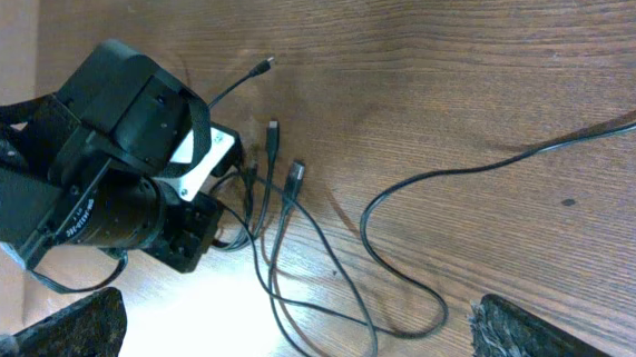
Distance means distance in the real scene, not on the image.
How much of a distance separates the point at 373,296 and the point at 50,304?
2.310 feet

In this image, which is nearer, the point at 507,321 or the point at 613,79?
the point at 507,321

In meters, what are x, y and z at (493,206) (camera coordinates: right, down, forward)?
(0.116, 0.018, 0.243)

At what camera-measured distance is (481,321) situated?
0.093 m

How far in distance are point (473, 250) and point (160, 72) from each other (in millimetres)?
228

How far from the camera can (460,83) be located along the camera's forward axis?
0.833 feet

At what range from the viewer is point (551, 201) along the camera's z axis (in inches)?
8.85

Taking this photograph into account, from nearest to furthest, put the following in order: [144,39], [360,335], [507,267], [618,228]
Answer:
[618,228] → [507,267] → [360,335] → [144,39]

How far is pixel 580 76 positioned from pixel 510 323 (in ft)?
0.651

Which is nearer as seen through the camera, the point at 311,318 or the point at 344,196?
the point at 344,196

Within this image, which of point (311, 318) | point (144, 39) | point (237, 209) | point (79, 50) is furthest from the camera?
point (79, 50)

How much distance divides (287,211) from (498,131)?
188 millimetres

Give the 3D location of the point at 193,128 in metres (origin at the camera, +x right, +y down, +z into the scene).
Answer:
(-0.078, -0.031, 0.224)

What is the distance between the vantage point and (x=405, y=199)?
27.7cm

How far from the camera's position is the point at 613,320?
0.685ft

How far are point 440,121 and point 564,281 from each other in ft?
0.413

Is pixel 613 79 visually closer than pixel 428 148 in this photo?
Yes

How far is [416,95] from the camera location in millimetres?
272

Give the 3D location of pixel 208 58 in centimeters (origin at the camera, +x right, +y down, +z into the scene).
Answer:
(-12.5, -13.7, 40.7)

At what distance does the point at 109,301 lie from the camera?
0.281 ft

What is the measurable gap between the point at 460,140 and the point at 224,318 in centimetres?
30.4

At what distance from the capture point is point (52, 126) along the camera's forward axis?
0.611 feet

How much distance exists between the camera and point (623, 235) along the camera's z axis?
20.6 centimetres
